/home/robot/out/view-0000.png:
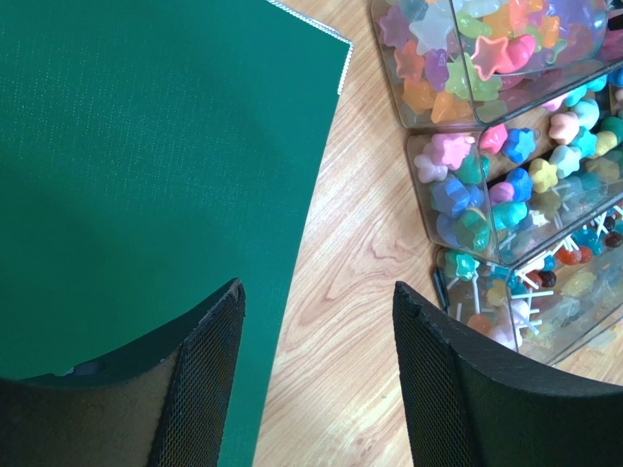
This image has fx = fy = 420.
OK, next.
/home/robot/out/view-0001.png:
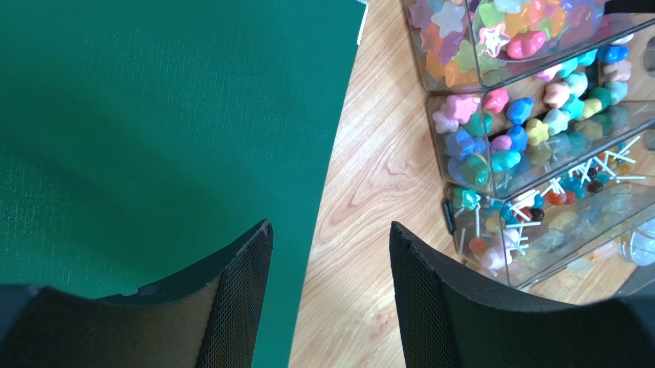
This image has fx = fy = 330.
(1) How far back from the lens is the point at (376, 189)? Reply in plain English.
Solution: The point at (376, 189) lies at roughly 265 mm from the camera.
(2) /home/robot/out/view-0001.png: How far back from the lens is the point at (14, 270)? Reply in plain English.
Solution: The range from the camera to the point at (14, 270) is 166 mm.
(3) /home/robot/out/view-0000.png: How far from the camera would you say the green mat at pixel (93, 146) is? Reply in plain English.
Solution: Seen from the camera, the green mat at pixel (93, 146) lies at a depth of 173 mm.
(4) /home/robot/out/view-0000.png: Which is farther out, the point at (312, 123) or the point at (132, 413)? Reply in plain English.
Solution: Ranking the point at (312, 123) and the point at (132, 413) by depth, the farther comes out as the point at (312, 123).
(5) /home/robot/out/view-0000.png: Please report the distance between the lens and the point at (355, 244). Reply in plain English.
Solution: The point at (355, 244) is at a depth of 254 mm.
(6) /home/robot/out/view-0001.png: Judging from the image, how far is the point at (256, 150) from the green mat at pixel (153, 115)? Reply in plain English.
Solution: Between the point at (256, 150) and the green mat at pixel (153, 115), the distance is 62 mm.
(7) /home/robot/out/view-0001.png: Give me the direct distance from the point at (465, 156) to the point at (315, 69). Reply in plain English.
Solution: The estimated distance from the point at (315, 69) to the point at (465, 156) is 127 mm.
